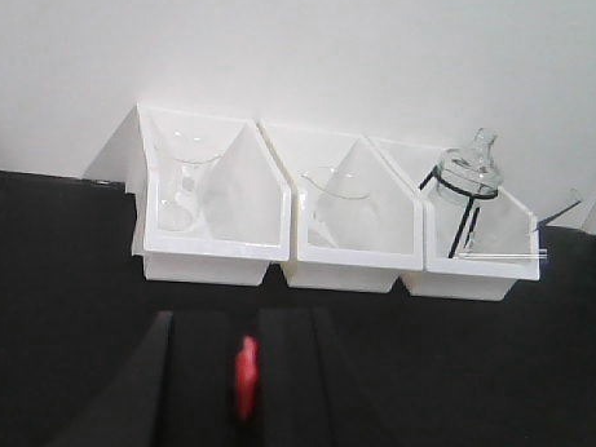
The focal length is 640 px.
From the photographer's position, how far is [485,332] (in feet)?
2.513

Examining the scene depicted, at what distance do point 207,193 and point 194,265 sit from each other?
0.577 feet

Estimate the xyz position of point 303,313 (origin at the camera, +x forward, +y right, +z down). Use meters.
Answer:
(0.113, 0.001, 0.016)

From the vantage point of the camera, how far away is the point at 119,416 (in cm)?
8.4

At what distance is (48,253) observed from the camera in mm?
648

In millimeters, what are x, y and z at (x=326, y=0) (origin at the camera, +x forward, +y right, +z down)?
(766, 34, -270)

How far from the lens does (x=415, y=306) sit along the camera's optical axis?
0.766m

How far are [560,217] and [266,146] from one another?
1.857 feet

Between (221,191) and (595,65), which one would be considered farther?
(595,65)

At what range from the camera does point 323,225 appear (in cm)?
85.1

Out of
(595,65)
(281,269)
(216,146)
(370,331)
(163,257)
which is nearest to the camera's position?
(163,257)

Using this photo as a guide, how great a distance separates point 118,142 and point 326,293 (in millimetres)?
320

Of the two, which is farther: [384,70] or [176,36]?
[384,70]

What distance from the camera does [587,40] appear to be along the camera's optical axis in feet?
2.983

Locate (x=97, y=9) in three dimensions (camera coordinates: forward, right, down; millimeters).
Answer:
(691, -224, -240)

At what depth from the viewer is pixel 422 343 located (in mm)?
712

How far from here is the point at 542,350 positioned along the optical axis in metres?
0.768

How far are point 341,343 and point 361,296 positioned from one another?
9.6 cm

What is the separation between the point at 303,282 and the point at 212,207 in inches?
6.59

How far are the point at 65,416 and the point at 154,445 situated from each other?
0.457 metres

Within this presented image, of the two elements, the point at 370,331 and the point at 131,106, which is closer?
the point at 370,331

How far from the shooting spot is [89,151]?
781mm

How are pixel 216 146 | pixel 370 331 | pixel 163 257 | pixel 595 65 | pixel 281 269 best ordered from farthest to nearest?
pixel 595 65 → pixel 216 146 → pixel 281 269 → pixel 370 331 → pixel 163 257
